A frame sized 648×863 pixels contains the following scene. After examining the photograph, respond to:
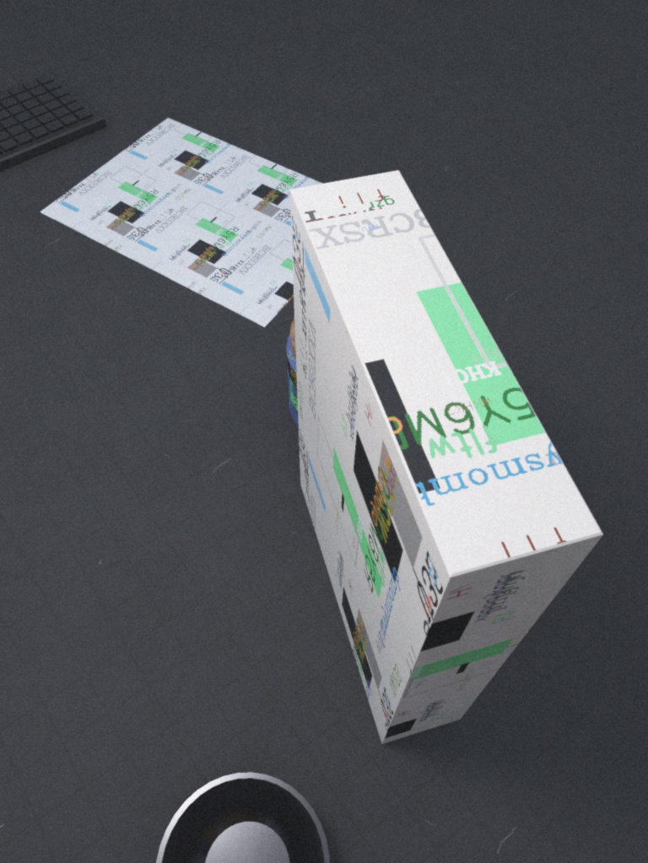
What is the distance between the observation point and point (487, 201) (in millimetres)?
773

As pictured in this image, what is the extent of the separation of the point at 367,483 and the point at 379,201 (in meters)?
0.132

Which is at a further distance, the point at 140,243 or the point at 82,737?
the point at 140,243

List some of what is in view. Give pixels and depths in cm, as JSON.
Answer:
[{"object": "box", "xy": [418, 458], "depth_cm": 25.2}]

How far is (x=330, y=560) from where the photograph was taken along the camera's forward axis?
1.646 ft

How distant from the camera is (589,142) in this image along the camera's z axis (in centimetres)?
83.5

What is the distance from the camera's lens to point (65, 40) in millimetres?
954

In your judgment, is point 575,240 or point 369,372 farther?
point 575,240

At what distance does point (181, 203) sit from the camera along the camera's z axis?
2.514 feet

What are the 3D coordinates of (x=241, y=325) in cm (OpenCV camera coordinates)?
(-7.8, -10.0, 66.8)

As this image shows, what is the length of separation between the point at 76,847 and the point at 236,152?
69.9 cm

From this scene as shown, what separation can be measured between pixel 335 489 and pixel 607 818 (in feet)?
0.890

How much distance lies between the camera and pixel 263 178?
792 millimetres

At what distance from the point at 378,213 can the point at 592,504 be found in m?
0.344

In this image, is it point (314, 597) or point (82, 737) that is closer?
point (82, 737)

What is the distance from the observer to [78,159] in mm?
808

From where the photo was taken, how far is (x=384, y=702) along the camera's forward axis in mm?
415

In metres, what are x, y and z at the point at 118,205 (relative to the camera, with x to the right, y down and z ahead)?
(-0.223, -0.245, 0.764)
